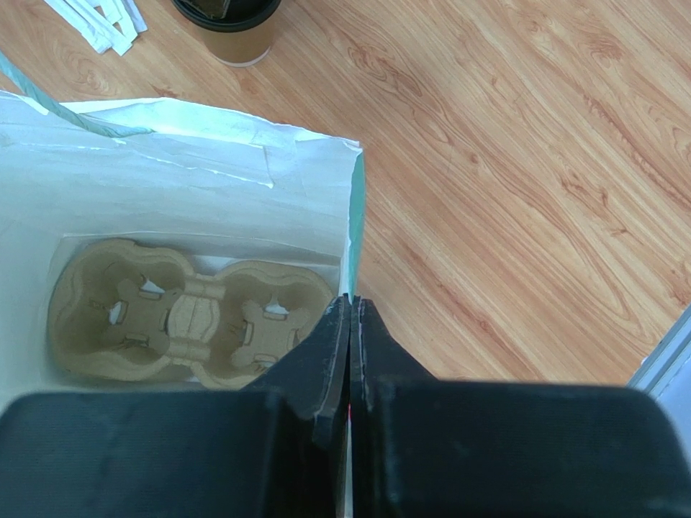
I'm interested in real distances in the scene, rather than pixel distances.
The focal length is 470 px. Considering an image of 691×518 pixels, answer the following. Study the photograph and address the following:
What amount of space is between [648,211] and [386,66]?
306mm

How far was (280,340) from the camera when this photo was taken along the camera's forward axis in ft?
1.192

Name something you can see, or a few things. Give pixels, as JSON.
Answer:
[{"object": "tan cup carrier", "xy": [186, 318]}]

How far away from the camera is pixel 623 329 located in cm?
45.7

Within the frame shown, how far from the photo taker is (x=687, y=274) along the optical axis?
1.542 ft

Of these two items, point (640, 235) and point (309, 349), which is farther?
point (640, 235)

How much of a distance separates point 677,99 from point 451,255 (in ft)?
1.001

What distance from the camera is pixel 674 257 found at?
0.470 meters

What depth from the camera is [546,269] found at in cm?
45.2

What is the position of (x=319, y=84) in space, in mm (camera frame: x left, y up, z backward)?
(24, 166, -439)

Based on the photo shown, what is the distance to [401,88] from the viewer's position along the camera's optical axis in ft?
1.471

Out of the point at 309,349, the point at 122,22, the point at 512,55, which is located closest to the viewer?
the point at 309,349

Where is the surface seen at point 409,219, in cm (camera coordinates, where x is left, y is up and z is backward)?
(-6.1, 3.8, -43.9)

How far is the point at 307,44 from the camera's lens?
17.34 inches

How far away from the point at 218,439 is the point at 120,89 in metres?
0.461

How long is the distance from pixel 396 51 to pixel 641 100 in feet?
0.869

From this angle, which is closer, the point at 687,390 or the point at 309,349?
the point at 309,349

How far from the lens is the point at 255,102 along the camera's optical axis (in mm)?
430
